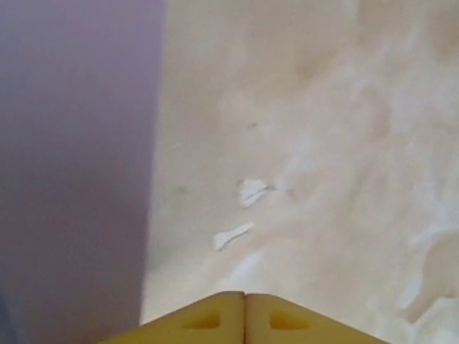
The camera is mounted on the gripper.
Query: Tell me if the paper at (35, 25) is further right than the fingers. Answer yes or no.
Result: no
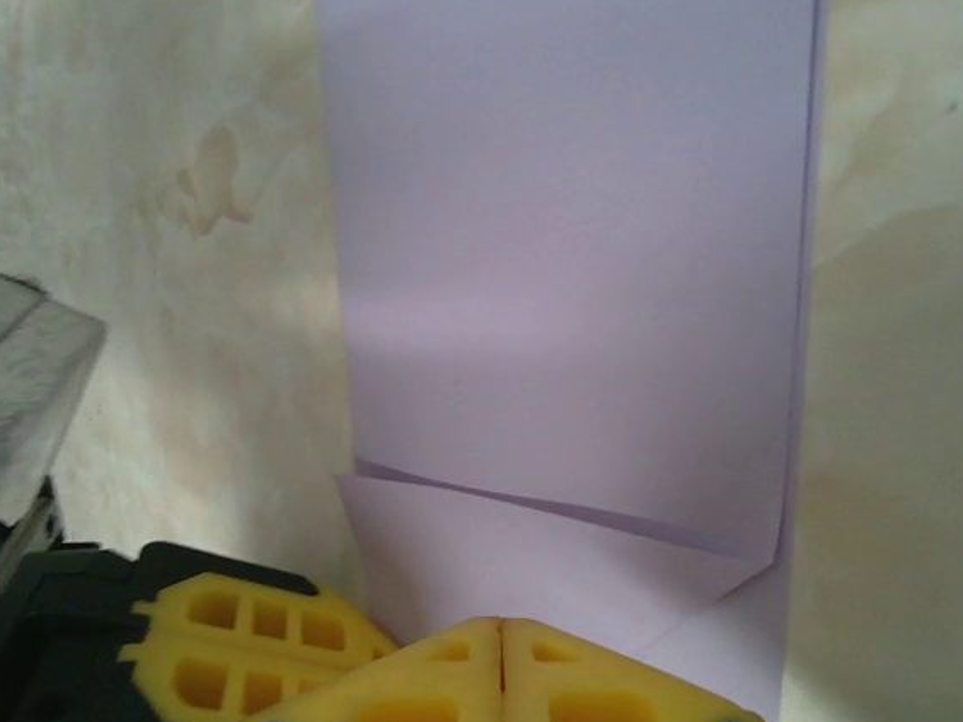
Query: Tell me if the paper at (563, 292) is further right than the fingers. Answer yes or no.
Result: yes
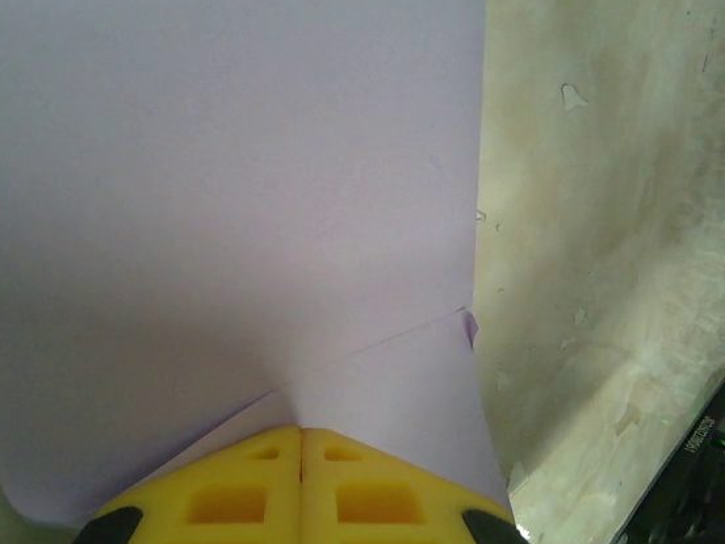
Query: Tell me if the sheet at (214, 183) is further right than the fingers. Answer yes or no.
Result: no
